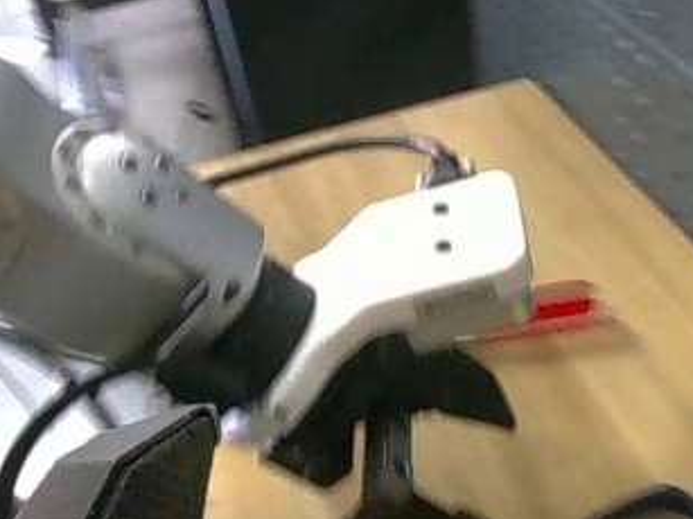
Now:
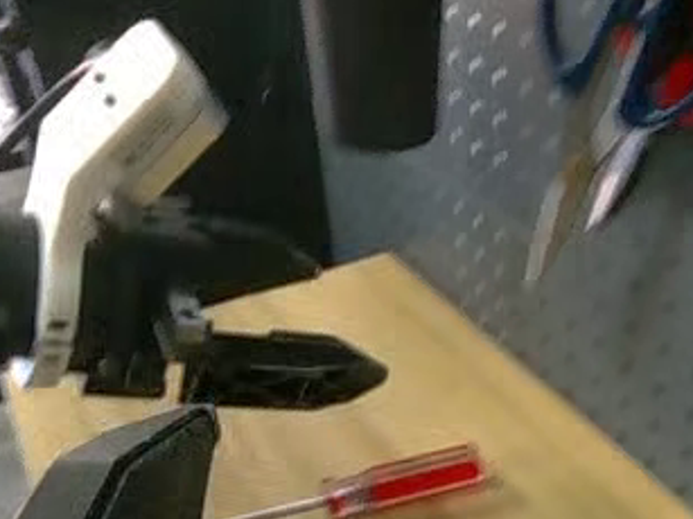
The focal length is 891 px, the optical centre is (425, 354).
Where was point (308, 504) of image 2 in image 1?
hidden
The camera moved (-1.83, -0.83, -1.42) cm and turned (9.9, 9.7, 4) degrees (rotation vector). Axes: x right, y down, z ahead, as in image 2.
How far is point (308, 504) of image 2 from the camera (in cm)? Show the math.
Match in image 1: hidden, so can't triangulate
Estimated depth ~ 44.1 cm
